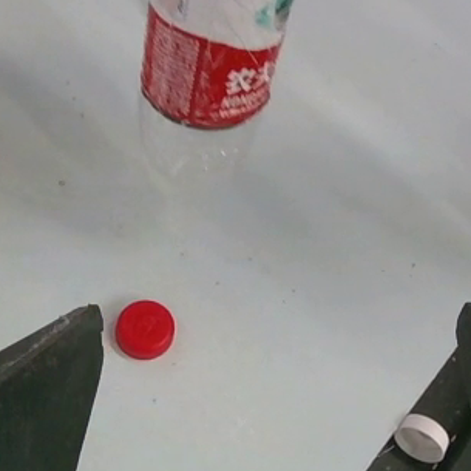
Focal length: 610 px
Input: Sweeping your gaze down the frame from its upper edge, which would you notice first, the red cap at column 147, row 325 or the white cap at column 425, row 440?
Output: the red cap
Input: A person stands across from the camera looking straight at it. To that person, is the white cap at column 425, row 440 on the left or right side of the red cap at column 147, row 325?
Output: left
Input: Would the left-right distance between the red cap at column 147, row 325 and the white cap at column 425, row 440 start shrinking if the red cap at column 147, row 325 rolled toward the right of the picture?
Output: yes
